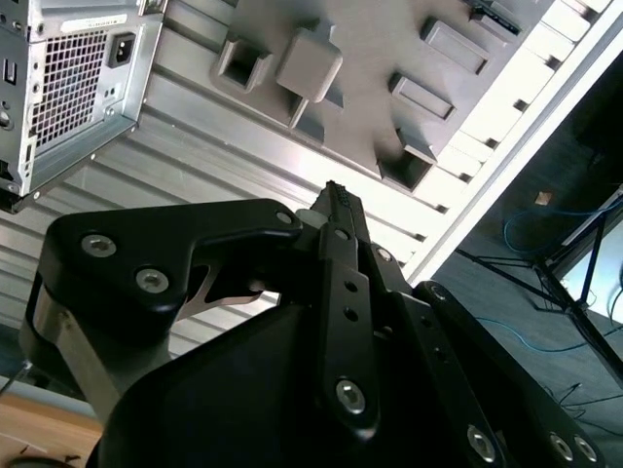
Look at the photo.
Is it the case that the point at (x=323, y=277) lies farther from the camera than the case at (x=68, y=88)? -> No
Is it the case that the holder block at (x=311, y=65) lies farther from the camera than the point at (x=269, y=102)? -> No
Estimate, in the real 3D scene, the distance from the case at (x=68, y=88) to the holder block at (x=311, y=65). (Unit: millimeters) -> Straight line: 166 mm.
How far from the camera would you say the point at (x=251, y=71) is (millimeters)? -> Depth: 319 mm.
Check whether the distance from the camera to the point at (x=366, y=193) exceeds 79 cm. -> No
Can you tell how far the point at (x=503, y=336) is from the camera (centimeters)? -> The camera is 162 cm from the point at (x=503, y=336).
